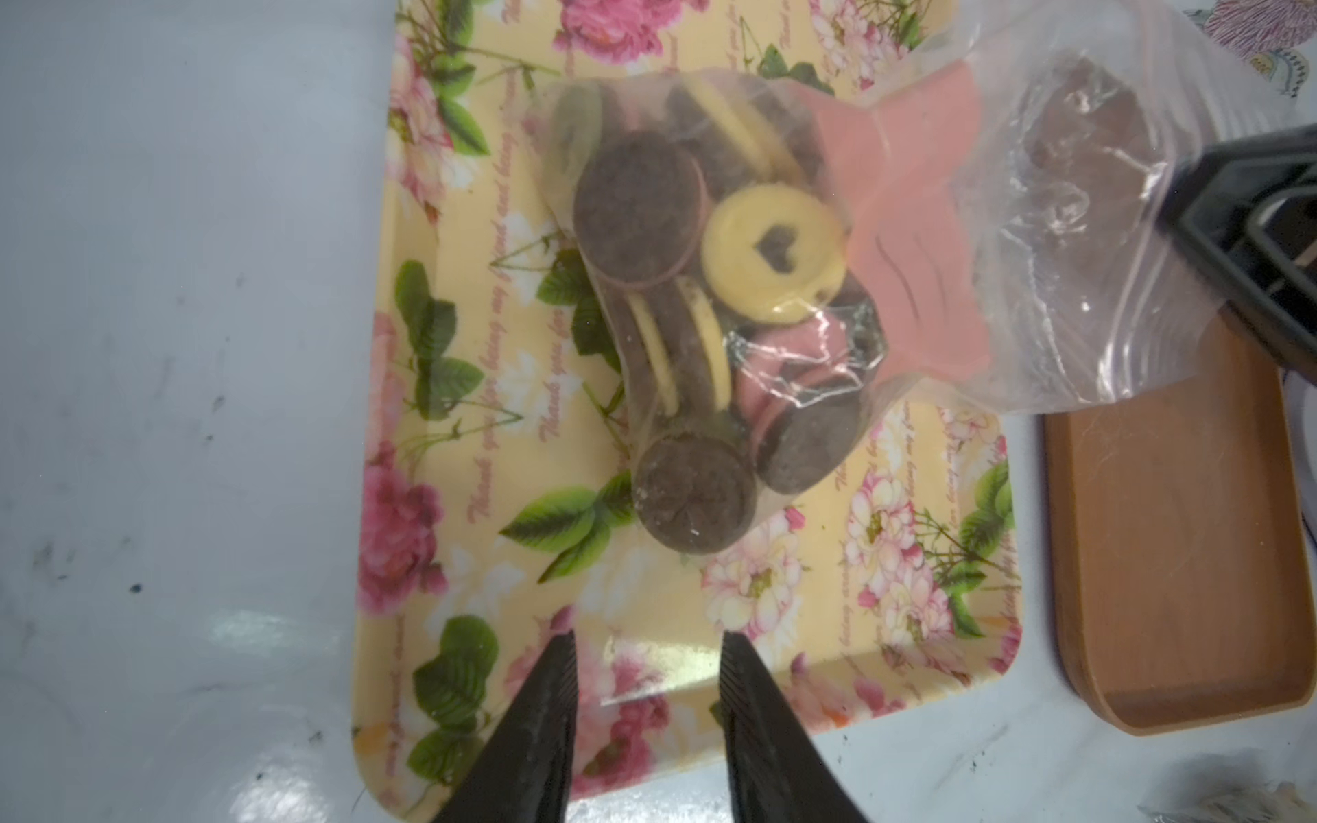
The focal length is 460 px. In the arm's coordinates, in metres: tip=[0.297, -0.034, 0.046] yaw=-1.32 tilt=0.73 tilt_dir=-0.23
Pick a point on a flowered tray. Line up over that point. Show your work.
Flowered tray: pixel (457, 441)
Spot straight below the gripper: (607, 620)
Gap right in the image ≈ -0.040 m
Gap up in the image ≈ 0.044 m
Image right, in the arm's axes = (cos(yaw), sin(yaw)) = (cos(-1.32), sin(-1.32)) = (0.248, -0.969)
Image up, in the arm's axes = (-sin(yaw), cos(yaw)) = (0.969, 0.248)
Move = gap right × image right + gap up × image up = -0.040 × (0.248, -0.969) + 0.044 × (0.969, 0.248) = (0.033, 0.050) m
Goal = tip + move = (0.297, -0.034) + (0.033, 0.050) = (0.330, 0.016) m
Length of the move = √(0.033² + 0.050²) = 0.060 m
Lined up to begin with (within 0.02 m)? 0.060 ≥ 0.02, so no
